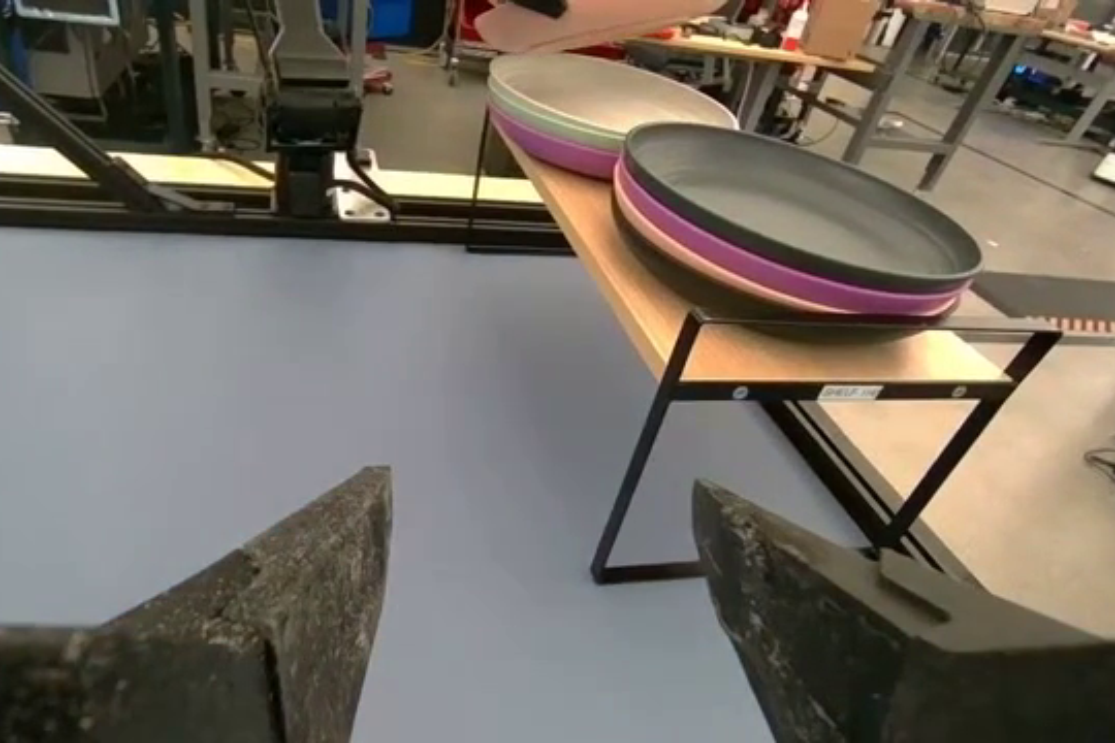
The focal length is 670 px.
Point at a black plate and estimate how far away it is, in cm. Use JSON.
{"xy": [798, 207], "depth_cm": 40.9}
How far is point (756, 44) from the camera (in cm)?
298.0
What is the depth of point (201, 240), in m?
0.603
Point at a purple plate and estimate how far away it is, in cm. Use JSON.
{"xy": [862, 300], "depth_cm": 29.6}
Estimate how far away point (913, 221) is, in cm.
38.0
